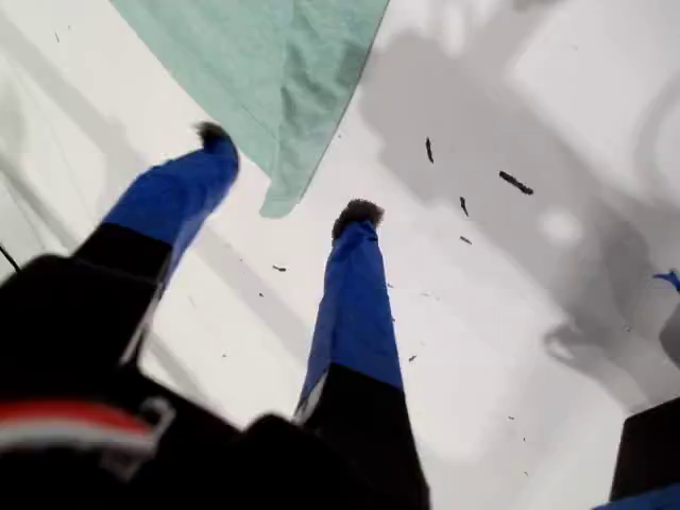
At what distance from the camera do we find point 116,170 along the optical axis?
1.211 feet

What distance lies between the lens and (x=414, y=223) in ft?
0.762

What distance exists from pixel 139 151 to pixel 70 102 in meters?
0.069

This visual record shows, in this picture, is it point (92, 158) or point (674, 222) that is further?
point (92, 158)

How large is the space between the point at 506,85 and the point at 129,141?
25.7cm

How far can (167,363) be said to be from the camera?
0.447 metres

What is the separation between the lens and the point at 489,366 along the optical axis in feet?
0.792

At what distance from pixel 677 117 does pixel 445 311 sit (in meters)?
0.120

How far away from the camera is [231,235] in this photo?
32.6 cm

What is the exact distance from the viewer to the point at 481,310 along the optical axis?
231 mm

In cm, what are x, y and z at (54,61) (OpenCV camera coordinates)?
(-19.0, -13.0, 35.3)

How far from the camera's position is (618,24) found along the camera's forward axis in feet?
0.519

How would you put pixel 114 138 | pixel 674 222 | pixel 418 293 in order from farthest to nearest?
pixel 114 138, pixel 418 293, pixel 674 222

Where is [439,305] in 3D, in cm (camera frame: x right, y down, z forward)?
(4.8, 2.4, 24.4)

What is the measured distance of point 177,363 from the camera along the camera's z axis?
43.8 cm

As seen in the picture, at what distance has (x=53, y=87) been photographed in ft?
1.208

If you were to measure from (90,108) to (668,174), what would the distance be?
13.33 inches

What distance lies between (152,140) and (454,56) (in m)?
0.215

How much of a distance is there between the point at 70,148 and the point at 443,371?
315mm

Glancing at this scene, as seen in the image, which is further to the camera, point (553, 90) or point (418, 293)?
point (418, 293)

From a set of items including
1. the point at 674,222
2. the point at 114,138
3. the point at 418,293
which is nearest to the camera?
the point at 674,222

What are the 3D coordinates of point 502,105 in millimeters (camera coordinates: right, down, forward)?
(59, -54, 188)
